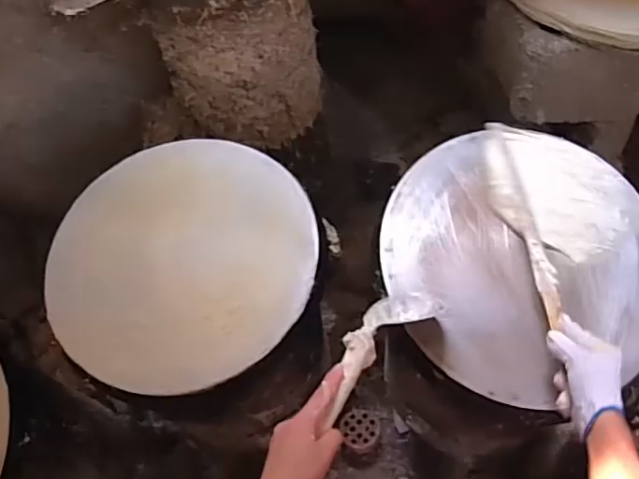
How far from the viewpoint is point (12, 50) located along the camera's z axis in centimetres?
99.5

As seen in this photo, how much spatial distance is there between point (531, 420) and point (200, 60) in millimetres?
755

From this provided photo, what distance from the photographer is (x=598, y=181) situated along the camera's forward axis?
74.4 centimetres

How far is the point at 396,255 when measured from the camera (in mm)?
715

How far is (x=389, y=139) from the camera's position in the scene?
1768 mm

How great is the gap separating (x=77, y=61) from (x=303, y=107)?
48.4 centimetres

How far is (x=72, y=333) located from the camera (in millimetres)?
720

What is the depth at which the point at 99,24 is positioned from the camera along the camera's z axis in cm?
106.0

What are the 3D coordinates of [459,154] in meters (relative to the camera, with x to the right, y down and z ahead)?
(0.192, -0.120, 0.773)

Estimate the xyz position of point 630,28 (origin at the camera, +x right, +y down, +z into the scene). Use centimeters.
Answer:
(55.2, -39.1, 86.3)

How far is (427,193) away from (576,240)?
0.679 ft

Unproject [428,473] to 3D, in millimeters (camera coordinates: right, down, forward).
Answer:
(280, 568, 1325)

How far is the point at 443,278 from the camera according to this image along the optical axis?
2.261ft

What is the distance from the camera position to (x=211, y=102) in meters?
1.045

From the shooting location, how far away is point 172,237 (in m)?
0.773
